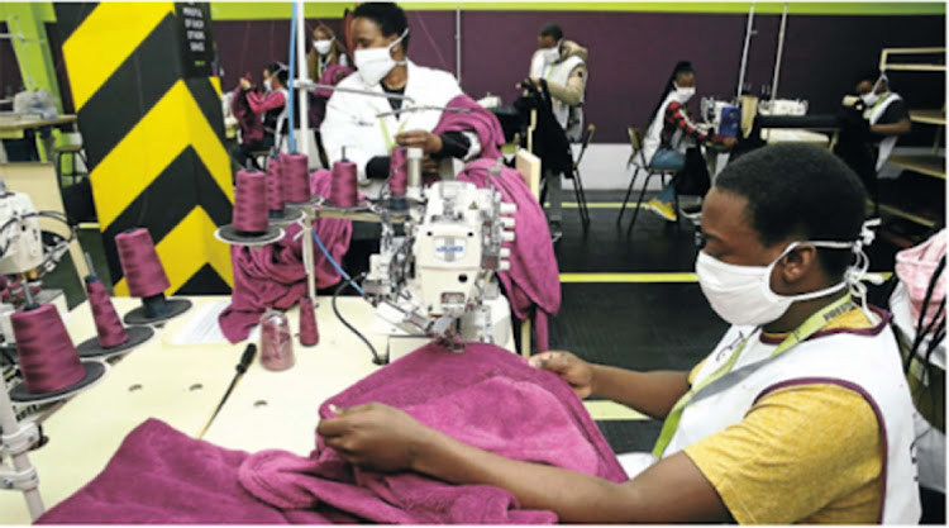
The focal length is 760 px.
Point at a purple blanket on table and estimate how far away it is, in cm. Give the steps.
Pixel: (343, 490)
Edge pixels: (39, 521), (591, 419)
Span in the image = sqrt((591 - 39)^2 + (521 - 419)^2) = 561 px
Real span ≈ 70.2 cm
Depth = focal length * real span / span in the image = 760 * 70.2 / 561 = 95.1 cm
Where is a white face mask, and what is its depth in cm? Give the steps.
Pixel: (756, 288)
Edge pixels: (702, 293), (864, 272)
Span in the image = sqrt((864 - 702)^2 + (293 - 272)^2) = 163 px
Real span ≈ 23.5 cm
Depth = focal length * real span / span in the image = 760 * 23.5 / 163 = 109.6 cm
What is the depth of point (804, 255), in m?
1.027
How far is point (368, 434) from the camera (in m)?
0.912
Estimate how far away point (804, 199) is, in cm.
99.8
